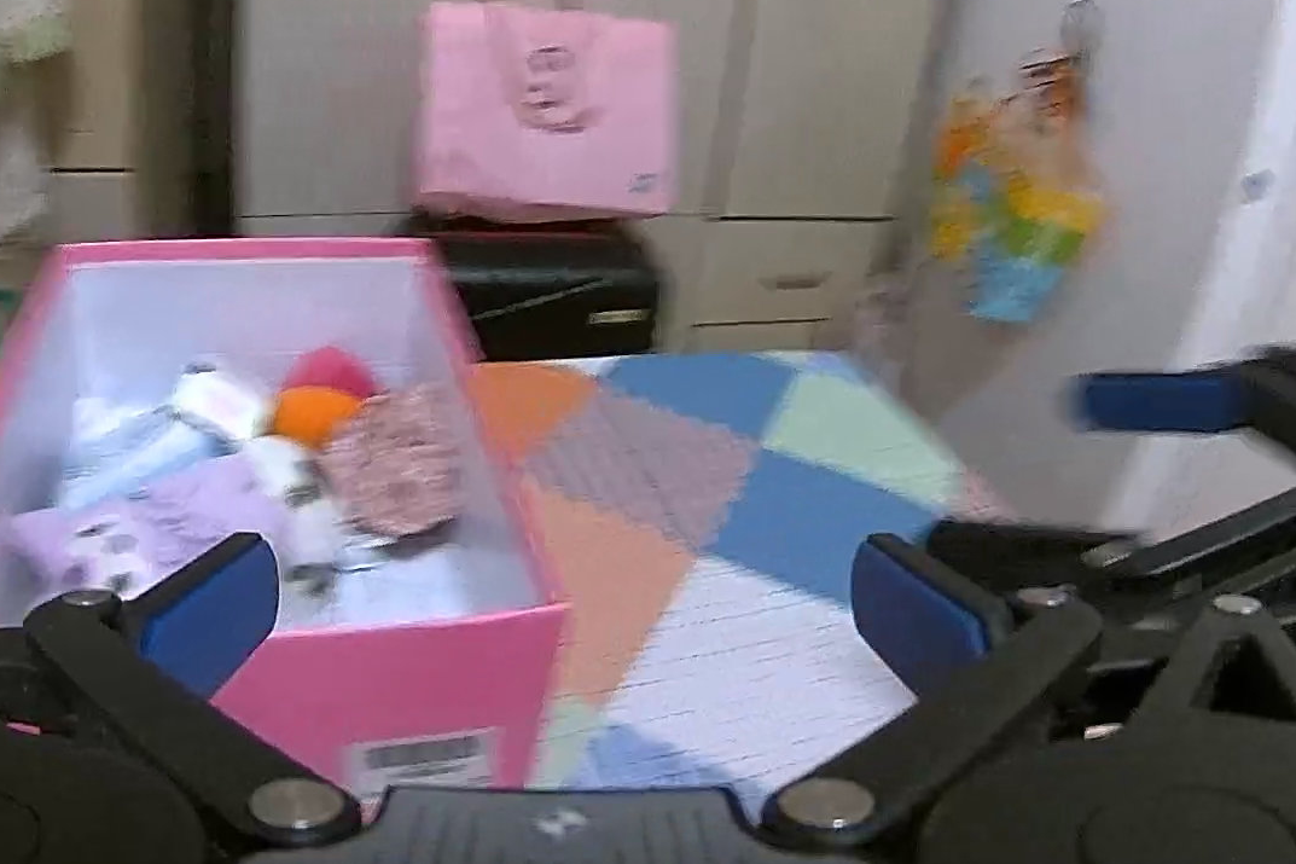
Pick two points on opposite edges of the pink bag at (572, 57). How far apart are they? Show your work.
Real size ≈ 31.5 cm
Edges: (424, 57), (674, 57)
Size in the image = 674 - 424 = 250 px
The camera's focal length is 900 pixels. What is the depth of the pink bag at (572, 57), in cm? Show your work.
Distance = focal length * real size / size in the image = 900 * 31.5 / 250 = 113.4 cm
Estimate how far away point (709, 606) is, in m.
0.413
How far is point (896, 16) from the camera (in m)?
1.259
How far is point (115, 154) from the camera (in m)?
1.186
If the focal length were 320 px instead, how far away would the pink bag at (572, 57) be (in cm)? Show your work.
Distance = focal length * real size / size in the image = 320 * 31.5 / 250 = 40.3 cm
